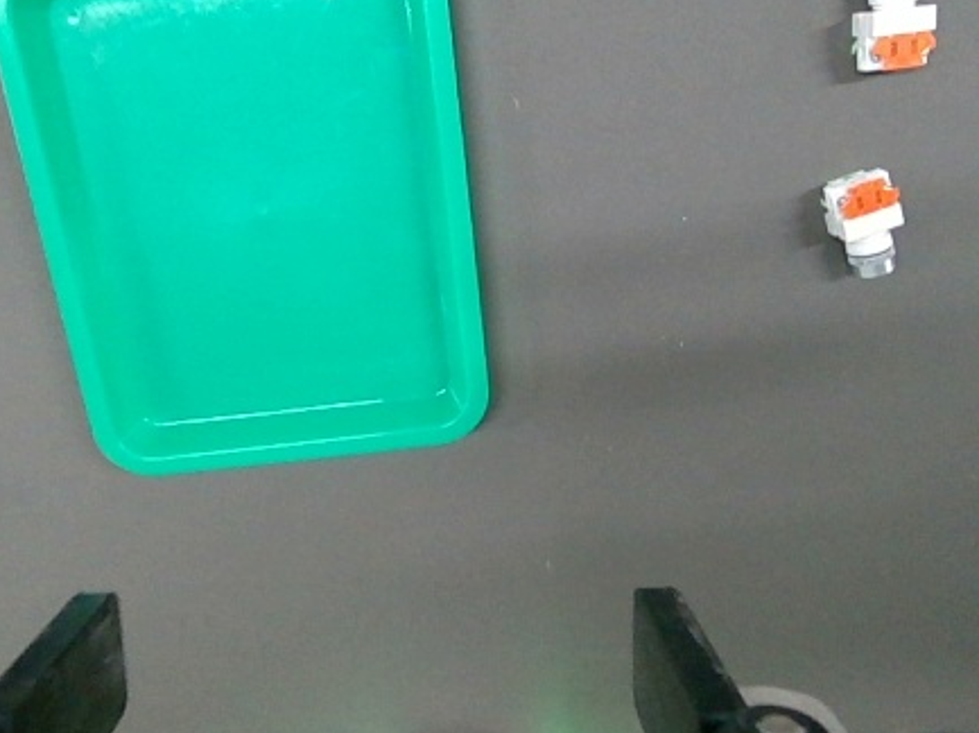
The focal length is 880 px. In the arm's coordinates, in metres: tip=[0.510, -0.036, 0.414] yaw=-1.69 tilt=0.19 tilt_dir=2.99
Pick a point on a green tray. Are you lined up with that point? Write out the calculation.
Green tray: at (249, 195)
Where the gripper would land: (423, 235)
Gap right in the picture ≈ -0.109 m
Gap up in the picture ≈ 0.028 m
Picture right, in the arm's axes = (cos(yaw), sin(yaw)) = (cos(-1.69), sin(-1.69)) = (-0.119, -0.993)
Picture up, in the arm's axes = (-sin(yaw), cos(yaw)) = (0.993, -0.119)
Move = gap right · picture right + gap up · picture up = -0.109 · (-0.119, -0.993) + 0.028 · (0.993, -0.119) = (0.041, 0.105) m
Target = tip + move = (0.510, -0.036) + (0.041, 0.105) = (0.551, 0.069) m
Length of the move = √(0.041² + 0.105²) = 0.113 m
Lined up (within 0.02 m)? 0.113 ≥ 0.02, so no
